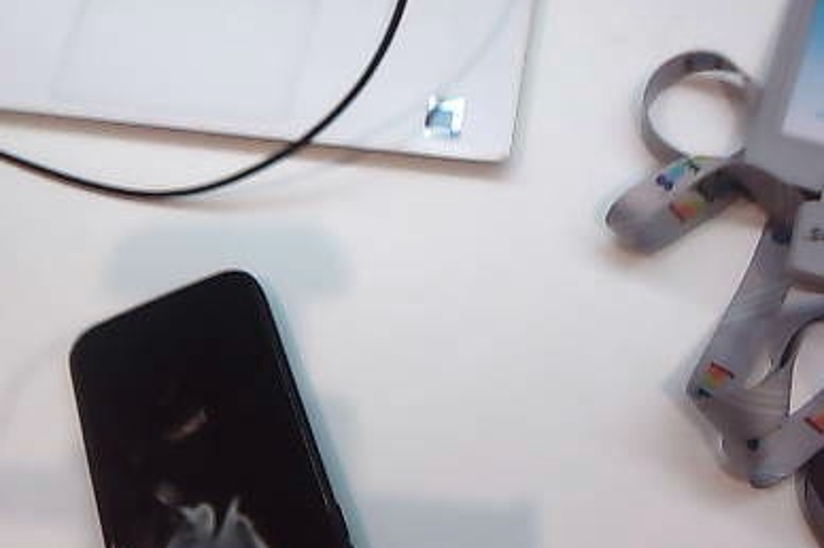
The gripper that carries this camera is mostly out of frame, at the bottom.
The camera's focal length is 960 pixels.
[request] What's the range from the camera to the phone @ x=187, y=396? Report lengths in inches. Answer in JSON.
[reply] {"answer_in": 14.1}
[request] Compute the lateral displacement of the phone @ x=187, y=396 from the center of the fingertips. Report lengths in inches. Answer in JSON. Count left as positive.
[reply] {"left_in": 1.5}
